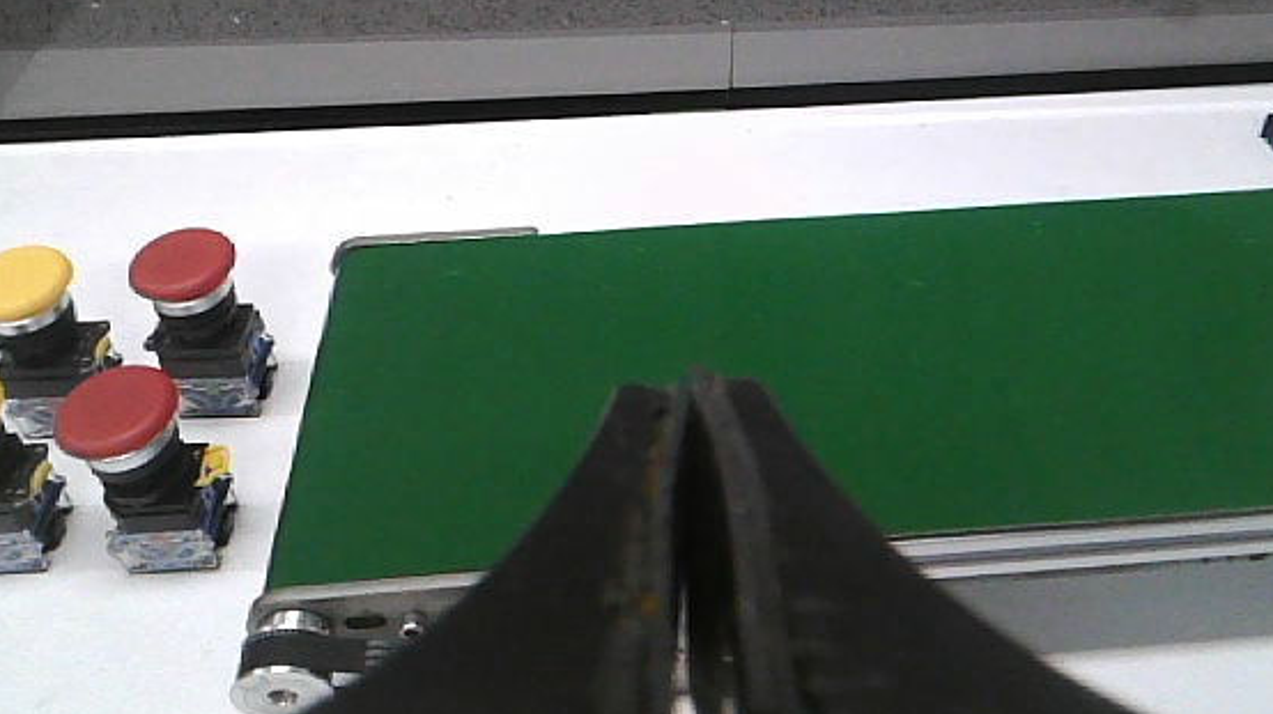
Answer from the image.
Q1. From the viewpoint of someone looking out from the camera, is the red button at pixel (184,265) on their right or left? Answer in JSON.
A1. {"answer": "left"}

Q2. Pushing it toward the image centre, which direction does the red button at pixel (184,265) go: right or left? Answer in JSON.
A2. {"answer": "right"}

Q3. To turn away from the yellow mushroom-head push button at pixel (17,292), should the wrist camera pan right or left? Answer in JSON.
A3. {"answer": "right"}

